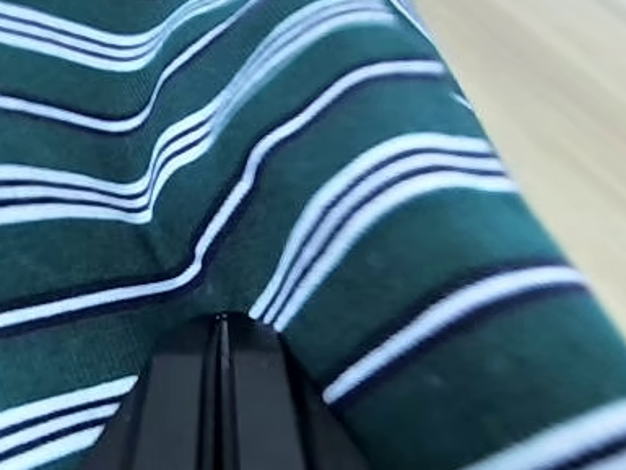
The camera sees pixel <67, 230> at a depth of 103 mm.
From the lens, pixel <217, 109> is about 111 mm away.
The range from the camera to pixel <493, 202> is 87 mm.
Judging by eye, pixel <212, 173> is 104 mm from the camera.
Of pixel <47, 265> and pixel <454, 360>, the one farther from the camera is pixel <47, 265>.
